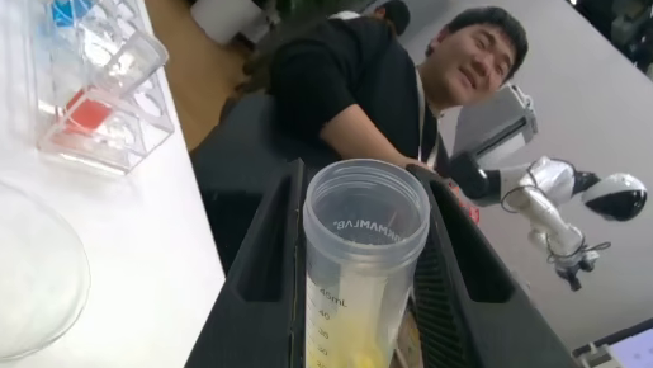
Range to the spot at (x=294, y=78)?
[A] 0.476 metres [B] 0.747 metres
[B] 0.747 metres
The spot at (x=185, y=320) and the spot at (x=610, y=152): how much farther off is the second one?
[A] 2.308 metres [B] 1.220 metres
[A] 2.308 metres
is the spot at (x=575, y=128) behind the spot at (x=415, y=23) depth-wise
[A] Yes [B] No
[B] No
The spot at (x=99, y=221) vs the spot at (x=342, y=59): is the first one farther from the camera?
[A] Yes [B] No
[B] No
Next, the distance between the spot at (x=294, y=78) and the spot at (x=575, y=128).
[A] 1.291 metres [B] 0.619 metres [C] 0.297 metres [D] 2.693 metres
[D] 2.693 metres
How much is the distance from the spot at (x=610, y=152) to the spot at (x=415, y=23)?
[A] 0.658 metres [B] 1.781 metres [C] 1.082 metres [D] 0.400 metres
[B] 1.781 metres
